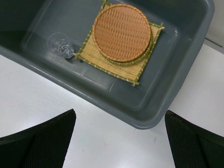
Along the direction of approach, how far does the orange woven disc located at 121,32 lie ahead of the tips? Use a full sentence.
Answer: The axial distance from the jaws to the orange woven disc located at 121,32 is 372 millimeters.
